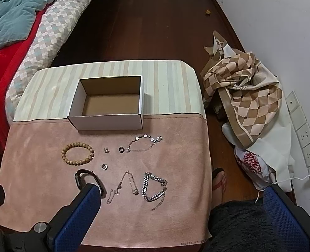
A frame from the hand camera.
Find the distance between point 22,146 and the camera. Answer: roughly 46.9 cm
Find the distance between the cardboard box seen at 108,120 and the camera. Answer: roughly 45.1 cm
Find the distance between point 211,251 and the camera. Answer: roughly 32.6 cm
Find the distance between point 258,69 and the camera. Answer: roughly 89.7 cm
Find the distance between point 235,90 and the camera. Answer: roughly 89.6 cm
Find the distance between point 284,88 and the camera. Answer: roughly 79.5 cm
